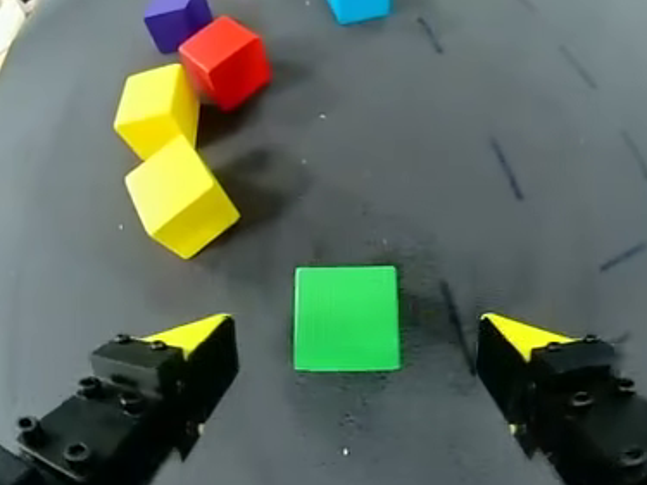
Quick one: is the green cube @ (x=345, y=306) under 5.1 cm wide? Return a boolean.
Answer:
True
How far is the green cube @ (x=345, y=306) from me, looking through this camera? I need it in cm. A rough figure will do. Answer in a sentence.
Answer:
Relative to the camera, the green cube @ (x=345, y=306) sits at a depth of 10 cm.
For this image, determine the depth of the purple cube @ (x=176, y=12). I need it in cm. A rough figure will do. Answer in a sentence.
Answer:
From the viewpoint of this photo, the purple cube @ (x=176, y=12) is 16 cm away.
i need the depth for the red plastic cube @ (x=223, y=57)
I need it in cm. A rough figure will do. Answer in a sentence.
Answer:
The estimated depth of the red plastic cube @ (x=223, y=57) from the camera is 14 cm.
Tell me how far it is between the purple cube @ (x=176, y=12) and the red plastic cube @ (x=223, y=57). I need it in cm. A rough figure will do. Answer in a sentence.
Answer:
From the purple cube @ (x=176, y=12) to the red plastic cube @ (x=223, y=57) it is 6 cm.
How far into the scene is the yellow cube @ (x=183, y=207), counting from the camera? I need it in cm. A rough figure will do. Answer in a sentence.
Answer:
The distance between the lens and the yellow cube @ (x=183, y=207) is 11 cm.
